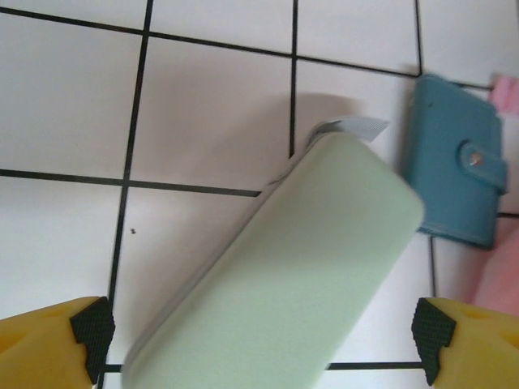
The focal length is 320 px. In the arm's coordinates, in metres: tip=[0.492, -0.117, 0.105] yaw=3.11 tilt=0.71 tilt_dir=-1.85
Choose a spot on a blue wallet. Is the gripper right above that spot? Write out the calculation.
Blue wallet: pixel (458, 173)
Where the gripper would land: (237, 297)
Error right in the picture ≈ 0.150 m
Error up in the picture ≈ 0.075 m
Picture right, in the arm's axes = (cos(yaw), sin(yaw)) = (cos(3.11), sin(3.11)) = (-1.000, 0.032)
Picture up, in the arm's axes = (-sin(yaw), cos(yaw)) = (-0.032, -1.000)
Move = error right · picture right + error up · picture up = 0.150 · (-1.000, 0.032) + 0.075 · (-0.032, -1.000) = (-0.152, -0.070) m
Target = tip + move = (0.492, -0.117) + (-0.152, -0.070) = (0.340, -0.187) m
Distance to move = √((-0.152)² + (-0.070)²) = 0.167 m
Lined up (within 0.02 m)? 0.167 ≥ 0.02, so no
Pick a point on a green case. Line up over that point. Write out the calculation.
Green case: pixel (283, 275)
Where the gripper would land: (237, 297)
Error right in the picture ≈ 0.022 m
Error up in the picture ≈ 0.010 m
Picture right, in the arm's axes = (cos(yaw), sin(yaw)) = (cos(3.11), sin(3.11)) = (-1.000, 0.032)
Picture up, in the arm's axes = (-sin(yaw), cos(yaw)) = (-0.032, -1.000)
Move = error right · picture right + error up · picture up = 0.022 · (-1.000, 0.032) + 0.010 · (-0.032, -1.000) = (-0.022, -0.009) m
Target = tip + move = (0.492, -0.117) + (-0.022, -0.009) = (0.470, -0.126) m
Distance to move = √((-0.022)² + (-0.009)²) = 0.024 m
Lined up before the move (within 0.02 m)? 0.024 ≥ 0.02, so no
